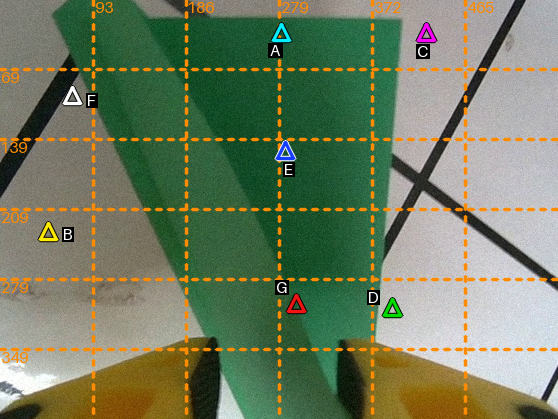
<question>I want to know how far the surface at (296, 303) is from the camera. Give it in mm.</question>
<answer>128 millimeters</answer>
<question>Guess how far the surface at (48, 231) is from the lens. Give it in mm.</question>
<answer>103 millimeters</answer>
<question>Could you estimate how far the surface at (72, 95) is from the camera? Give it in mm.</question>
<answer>101 millimeters</answer>
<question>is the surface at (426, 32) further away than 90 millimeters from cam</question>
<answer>yes</answer>
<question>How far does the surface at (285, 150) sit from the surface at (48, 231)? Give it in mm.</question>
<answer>62 millimeters</answer>
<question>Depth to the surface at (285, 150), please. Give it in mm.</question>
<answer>118 millimeters</answer>
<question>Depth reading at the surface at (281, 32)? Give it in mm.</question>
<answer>114 millimeters</answer>
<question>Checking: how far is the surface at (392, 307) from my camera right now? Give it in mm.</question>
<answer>141 millimeters</answer>
